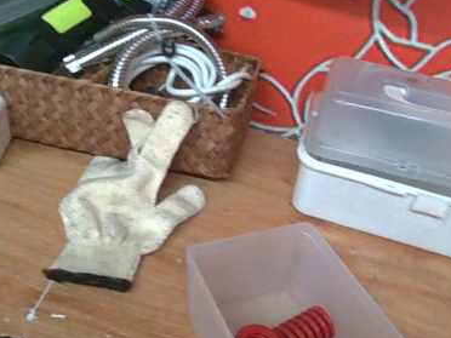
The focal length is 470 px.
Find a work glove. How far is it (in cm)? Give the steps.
Position in the image: (115, 224)
Edge pixels: (74, 283), (192, 122)
Size in pixels = √((192 − 74)² + (283 − 122)²) = 200 px
Physical size ≈ 18.1 cm
Depth = focal length × physical size ÷ size in pixels = 470 × 18.1 ÷ 200 = 42.5 cm
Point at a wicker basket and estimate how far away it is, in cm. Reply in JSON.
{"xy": [60, 112], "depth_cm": 48.1}
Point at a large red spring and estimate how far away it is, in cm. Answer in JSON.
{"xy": [309, 330], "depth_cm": 34.5}
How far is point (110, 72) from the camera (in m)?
0.49
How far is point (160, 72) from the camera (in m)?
0.53
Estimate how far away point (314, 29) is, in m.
0.58
